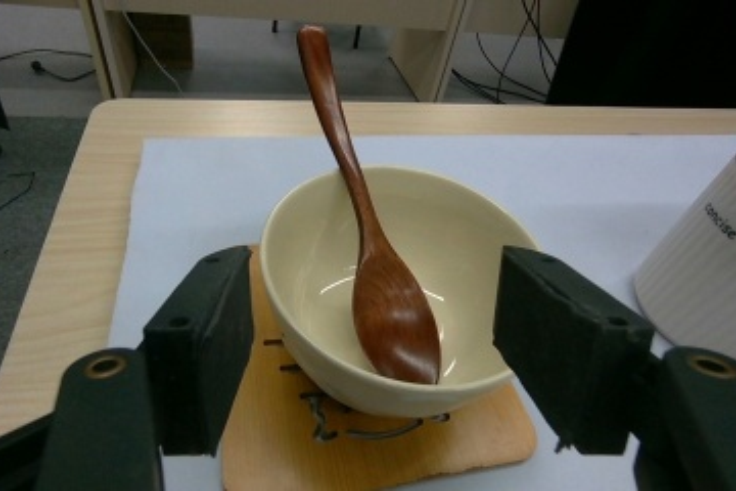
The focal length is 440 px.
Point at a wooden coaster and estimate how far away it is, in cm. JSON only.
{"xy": [301, 444], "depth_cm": 18.7}
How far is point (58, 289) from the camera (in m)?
0.25
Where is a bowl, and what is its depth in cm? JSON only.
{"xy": [448, 230], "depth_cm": 23.0}
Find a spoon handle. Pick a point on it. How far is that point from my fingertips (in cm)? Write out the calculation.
Where the fingertips would meet: pixel (375, 275), depth ≈ 11.4 cm
Spoon handle: pixel (313, 46), depth ≈ 21.9 cm
Ahead = object depth − fingertip depth = 21.9 − 11.4 = 10.5 cm
Right of the fingertips ≈ -2.2 cm
Down from the fingertips ≈ -10.7 cm
Distance = √(ahead² + right² + down²) = √(10.5² + (-2.2)² + (-10.7)²) = 15.2 cm
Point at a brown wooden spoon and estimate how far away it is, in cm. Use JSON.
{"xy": [395, 322], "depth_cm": 19.0}
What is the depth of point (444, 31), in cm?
163.7
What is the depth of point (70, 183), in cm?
31.9
